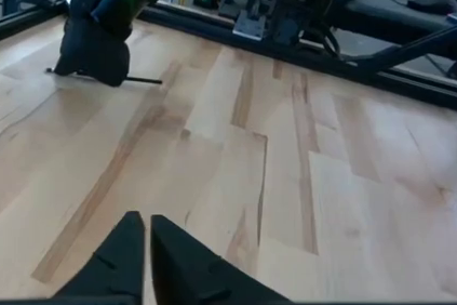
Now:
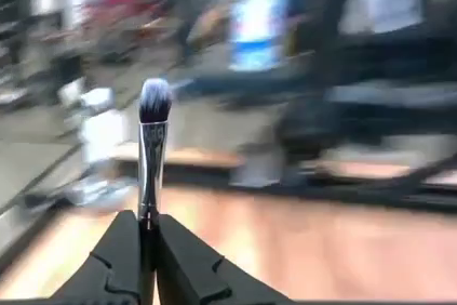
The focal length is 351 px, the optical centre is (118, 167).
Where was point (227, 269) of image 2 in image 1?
on the gripper
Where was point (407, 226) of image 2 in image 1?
[366, 96]
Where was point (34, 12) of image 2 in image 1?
out of view
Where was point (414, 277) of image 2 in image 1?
[359, 124]
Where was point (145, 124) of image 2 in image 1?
moved
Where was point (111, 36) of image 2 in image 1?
out of view
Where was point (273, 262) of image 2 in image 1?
[243, 91]
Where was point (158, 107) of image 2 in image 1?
moved
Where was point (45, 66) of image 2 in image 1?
out of view
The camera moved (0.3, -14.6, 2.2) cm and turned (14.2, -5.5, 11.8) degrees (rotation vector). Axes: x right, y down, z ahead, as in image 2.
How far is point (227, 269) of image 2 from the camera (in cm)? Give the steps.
Match in image 1: it moves with the camera, so can't triangulate
Estimated depth ≈ 7.0 cm
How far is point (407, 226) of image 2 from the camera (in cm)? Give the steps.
Match in image 1: (366, 96)
Lens distortion: too large to triangulate
Estimated depth ≈ 49.5 cm
